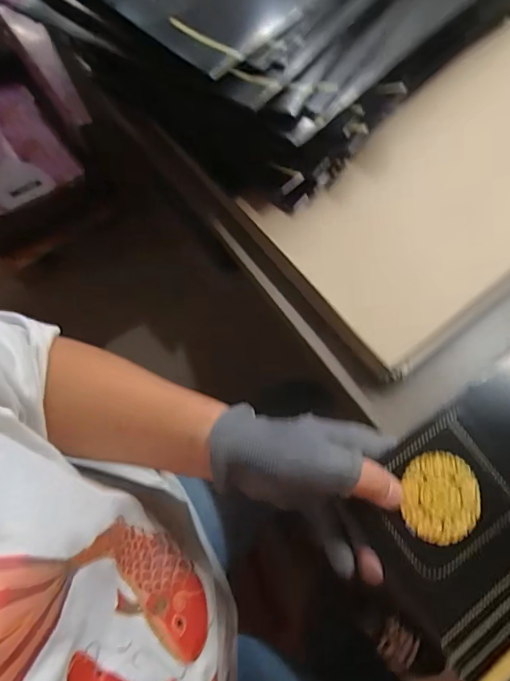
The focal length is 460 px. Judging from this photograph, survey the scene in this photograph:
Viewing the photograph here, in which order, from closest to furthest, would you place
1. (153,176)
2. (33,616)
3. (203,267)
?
(33,616) → (153,176) → (203,267)

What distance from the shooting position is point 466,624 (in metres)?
0.277

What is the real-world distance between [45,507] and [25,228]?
4.085 feet

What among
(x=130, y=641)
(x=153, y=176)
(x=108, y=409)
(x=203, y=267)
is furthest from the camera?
(x=203, y=267)

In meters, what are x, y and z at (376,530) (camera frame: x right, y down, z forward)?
(0.232, 0.350, 0.827)

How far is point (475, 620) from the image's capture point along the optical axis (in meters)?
0.278

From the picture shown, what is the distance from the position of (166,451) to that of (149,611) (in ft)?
0.333

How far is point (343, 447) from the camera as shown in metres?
0.294

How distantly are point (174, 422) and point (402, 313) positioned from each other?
341mm

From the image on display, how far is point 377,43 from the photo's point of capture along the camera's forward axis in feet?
1.292

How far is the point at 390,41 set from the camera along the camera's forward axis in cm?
39.2

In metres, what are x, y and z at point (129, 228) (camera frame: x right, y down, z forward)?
(-0.336, -0.312, 1.310)

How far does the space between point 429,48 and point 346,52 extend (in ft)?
0.324

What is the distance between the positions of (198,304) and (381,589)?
0.890 m

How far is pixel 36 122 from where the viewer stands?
1287 mm

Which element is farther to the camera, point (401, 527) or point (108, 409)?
point (108, 409)

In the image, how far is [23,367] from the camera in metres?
0.332

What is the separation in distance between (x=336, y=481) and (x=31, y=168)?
1267 millimetres

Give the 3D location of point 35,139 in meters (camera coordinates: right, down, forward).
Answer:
(-0.578, -0.541, 1.287)

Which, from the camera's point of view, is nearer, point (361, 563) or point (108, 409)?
point (361, 563)

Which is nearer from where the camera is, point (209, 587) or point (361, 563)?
point (361, 563)

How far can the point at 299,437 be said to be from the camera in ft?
0.999

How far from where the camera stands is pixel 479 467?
0.989 feet
